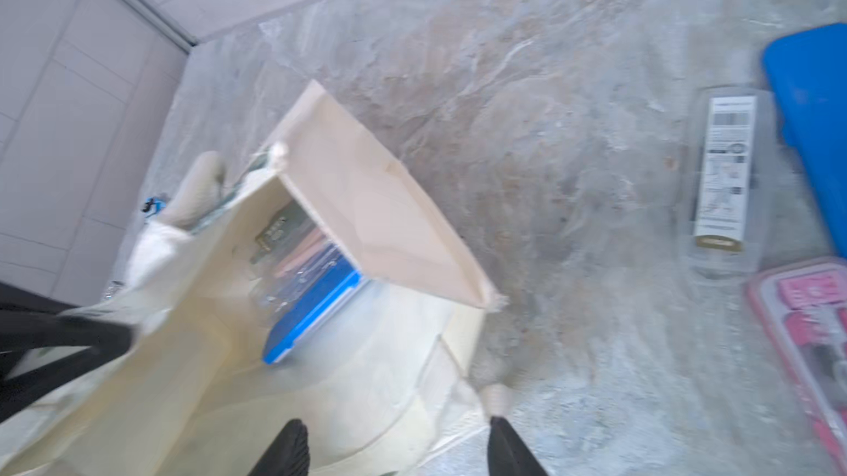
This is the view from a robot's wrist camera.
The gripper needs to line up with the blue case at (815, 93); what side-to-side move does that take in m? right: 0.296 metres
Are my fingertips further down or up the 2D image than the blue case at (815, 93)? down
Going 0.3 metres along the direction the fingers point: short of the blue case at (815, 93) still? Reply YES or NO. NO
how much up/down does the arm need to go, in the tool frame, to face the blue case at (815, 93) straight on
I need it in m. up: 0.047 metres
